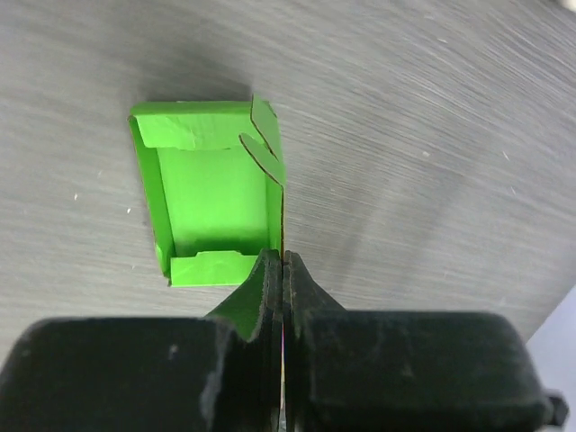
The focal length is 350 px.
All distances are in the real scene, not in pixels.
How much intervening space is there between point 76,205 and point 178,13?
0.474 ft

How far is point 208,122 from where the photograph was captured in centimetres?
21.2

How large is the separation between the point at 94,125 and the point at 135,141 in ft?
0.096

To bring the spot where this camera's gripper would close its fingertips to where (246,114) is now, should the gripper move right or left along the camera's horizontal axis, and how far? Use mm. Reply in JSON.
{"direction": "left", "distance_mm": 23}

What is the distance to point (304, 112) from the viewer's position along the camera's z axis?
263mm

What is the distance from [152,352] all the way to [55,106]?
237 mm

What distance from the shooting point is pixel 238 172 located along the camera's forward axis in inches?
10.25

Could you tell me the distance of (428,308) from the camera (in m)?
0.422

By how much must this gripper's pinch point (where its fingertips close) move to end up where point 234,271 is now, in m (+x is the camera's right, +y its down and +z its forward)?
(-0.038, 0.023, 0.121)

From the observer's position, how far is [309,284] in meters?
0.104

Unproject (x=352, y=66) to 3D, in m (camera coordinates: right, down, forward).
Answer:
(0.046, -0.111, 0.257)

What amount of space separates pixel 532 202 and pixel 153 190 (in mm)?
393

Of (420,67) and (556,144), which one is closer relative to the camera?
(420,67)

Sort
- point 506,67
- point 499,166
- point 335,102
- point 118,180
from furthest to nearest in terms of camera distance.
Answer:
point 499,166 → point 506,67 → point 335,102 → point 118,180

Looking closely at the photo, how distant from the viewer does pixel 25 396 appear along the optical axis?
0.097 ft

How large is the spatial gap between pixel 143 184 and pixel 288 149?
108 millimetres

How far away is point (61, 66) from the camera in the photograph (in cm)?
20.5

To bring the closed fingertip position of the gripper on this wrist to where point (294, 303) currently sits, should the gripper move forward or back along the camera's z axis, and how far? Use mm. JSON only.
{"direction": "back", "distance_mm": 61}

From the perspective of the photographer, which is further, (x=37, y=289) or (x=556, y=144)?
(x=556, y=144)

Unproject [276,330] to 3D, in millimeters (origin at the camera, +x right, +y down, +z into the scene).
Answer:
(-3, 28, 87)

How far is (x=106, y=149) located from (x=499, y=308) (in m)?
0.495

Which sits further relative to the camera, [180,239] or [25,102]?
[180,239]

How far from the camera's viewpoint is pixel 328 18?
23.7cm

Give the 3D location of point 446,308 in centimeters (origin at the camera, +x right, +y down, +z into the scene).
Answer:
(19.5, 11.1, 43.3)

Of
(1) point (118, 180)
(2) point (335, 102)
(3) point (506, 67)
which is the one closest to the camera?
(1) point (118, 180)

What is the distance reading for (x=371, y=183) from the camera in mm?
311

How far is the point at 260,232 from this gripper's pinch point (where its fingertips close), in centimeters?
13.7
